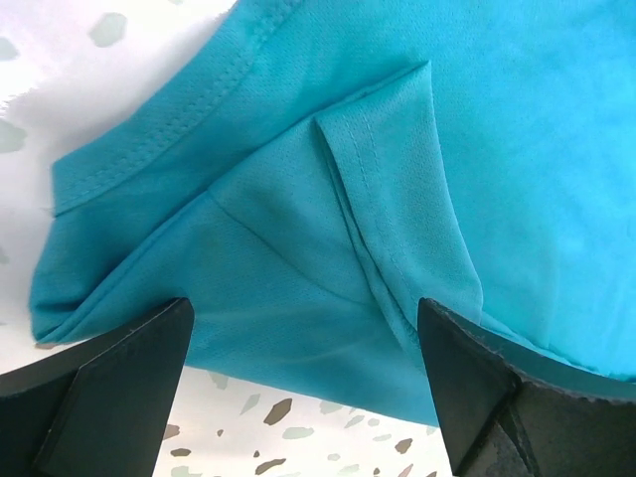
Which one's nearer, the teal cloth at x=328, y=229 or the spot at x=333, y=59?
The spot at x=333, y=59

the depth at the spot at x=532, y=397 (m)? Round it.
0.07 m

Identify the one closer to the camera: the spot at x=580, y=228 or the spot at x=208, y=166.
The spot at x=208, y=166

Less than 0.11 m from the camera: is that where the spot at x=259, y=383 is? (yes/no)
No

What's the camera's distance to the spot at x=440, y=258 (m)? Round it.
0.18 m

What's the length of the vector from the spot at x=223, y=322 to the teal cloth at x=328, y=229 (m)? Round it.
0.06 m

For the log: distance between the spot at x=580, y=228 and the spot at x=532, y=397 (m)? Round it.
0.22 m

